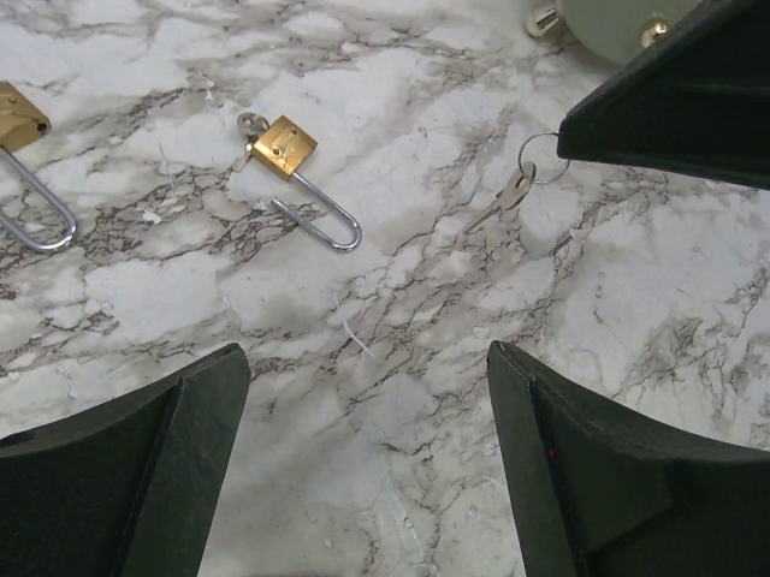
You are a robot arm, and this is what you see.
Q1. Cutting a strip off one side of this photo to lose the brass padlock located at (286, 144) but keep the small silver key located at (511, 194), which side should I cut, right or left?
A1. left

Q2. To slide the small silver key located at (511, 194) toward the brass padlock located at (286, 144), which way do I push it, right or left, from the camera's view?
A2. left

